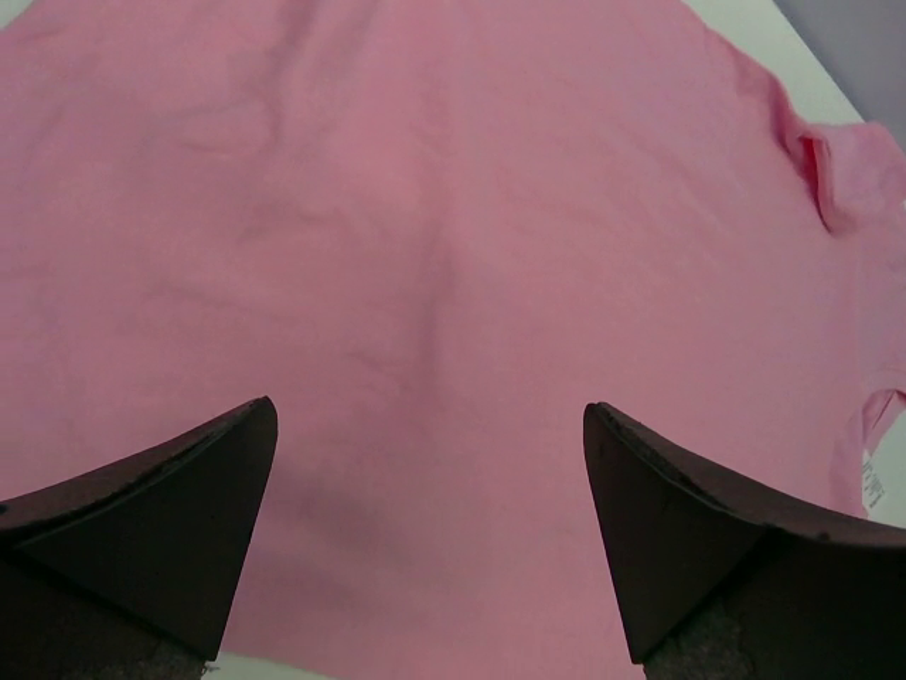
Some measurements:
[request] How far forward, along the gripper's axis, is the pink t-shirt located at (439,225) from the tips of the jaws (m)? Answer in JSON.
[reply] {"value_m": 0.144}
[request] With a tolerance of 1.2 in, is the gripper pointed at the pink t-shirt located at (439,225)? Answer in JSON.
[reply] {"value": false}
